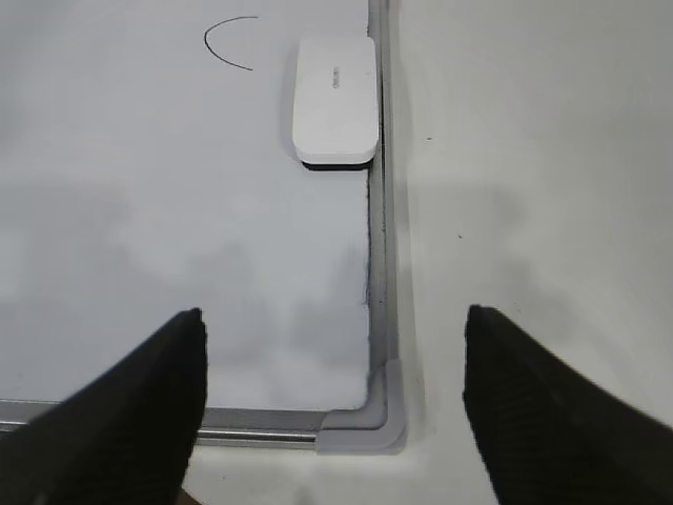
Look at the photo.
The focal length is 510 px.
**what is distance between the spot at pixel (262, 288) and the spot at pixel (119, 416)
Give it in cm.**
Close to 24.7 cm.

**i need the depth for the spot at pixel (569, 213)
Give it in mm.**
Approximately 363 mm.

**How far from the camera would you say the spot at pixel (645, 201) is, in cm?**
I'd say 36.9 cm.

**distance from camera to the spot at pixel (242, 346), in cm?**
About 30.3 cm.

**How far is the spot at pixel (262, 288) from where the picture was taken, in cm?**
32.4 cm.

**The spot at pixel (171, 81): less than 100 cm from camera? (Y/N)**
Y

